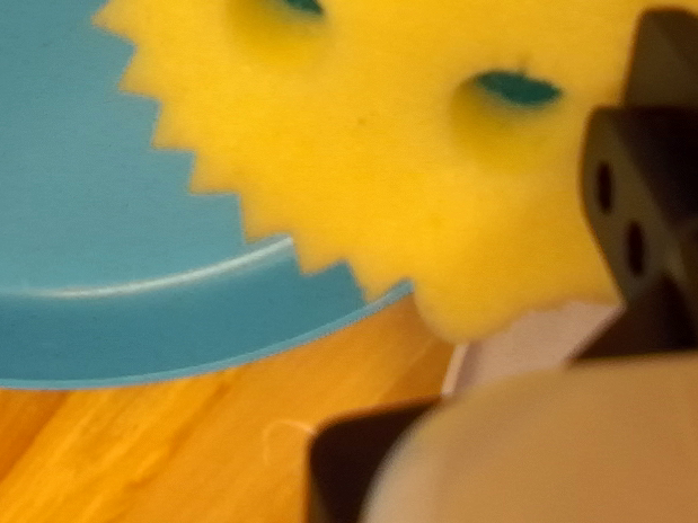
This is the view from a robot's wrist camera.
As for point column 306, row 121 and point column 626, row 286, the farther away is point column 306, row 121.
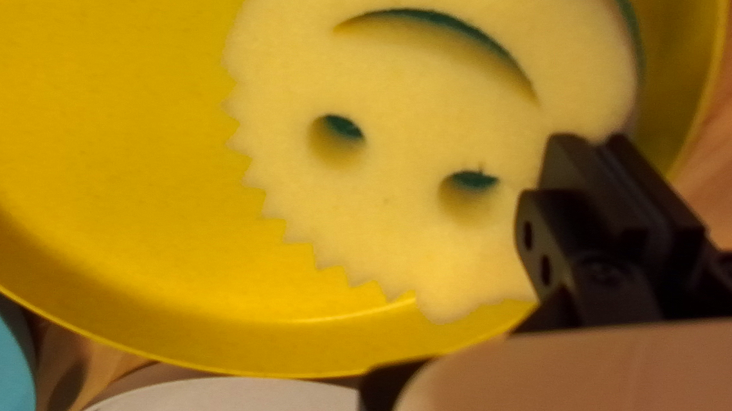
As for the sponge at column 413, row 122 and the yellow plate at column 37, row 142, the farther away is the yellow plate.
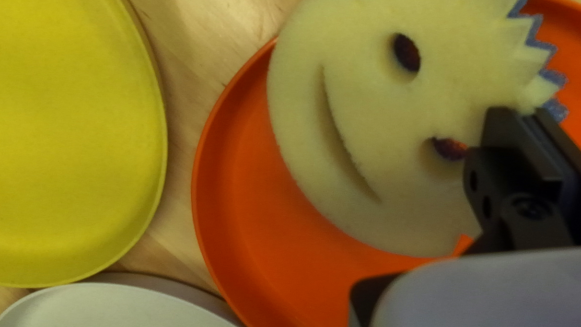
As for point column 449, row 320 and point column 199, row 52, the farther away is point column 199, row 52.
